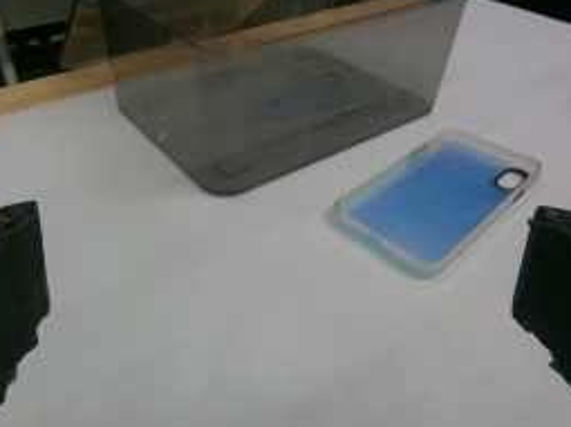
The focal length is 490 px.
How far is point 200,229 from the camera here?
29.0 cm

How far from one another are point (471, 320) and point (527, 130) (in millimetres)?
217

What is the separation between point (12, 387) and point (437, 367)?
0.19m

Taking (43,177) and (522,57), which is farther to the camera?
(522,57)

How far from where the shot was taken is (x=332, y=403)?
21.3 cm

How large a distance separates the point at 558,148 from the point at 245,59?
26.4cm

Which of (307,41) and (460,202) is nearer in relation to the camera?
(307,41)

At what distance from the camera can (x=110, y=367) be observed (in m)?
0.21

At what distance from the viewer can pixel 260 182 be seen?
323 millimetres

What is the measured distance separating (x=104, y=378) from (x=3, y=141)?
230mm

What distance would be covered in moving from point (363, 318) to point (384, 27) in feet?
0.61

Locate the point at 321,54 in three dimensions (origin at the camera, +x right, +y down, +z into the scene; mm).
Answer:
(21, -95, 291)

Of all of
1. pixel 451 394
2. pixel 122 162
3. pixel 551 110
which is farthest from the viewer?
pixel 551 110

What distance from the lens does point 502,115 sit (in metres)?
0.42

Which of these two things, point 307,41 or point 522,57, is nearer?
point 307,41

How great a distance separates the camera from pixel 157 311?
242 millimetres

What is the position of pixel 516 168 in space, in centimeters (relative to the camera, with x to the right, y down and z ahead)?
(16.3, -3.2, 36.3)

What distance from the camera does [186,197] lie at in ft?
1.02

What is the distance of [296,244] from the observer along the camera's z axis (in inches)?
11.28

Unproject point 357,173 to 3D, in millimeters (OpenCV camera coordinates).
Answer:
(49, -28, 347)

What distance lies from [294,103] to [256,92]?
0.03 m

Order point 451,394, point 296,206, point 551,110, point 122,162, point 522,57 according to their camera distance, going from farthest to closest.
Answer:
point 522,57
point 551,110
point 122,162
point 296,206
point 451,394

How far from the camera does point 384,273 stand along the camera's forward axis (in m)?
0.27
